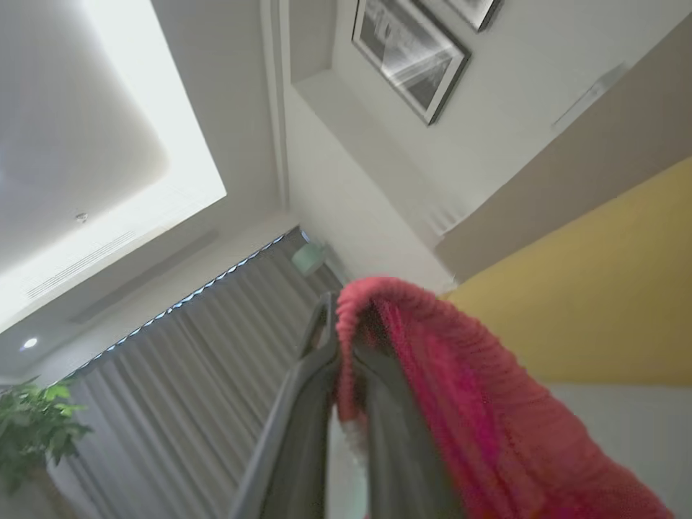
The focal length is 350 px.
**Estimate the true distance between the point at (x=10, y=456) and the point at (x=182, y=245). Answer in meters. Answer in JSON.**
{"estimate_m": 1.94}

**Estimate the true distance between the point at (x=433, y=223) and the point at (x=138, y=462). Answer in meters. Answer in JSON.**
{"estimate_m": 3.27}

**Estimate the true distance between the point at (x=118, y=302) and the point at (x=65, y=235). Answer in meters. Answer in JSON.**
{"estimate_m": 1.07}

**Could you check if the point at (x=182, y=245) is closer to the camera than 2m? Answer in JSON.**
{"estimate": false}

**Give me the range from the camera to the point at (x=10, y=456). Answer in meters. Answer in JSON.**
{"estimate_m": 2.13}

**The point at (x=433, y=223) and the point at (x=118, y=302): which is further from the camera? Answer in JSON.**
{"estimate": "point at (x=118, y=302)"}

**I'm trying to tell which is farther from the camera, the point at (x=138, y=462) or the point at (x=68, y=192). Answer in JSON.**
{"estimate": "point at (x=138, y=462)"}

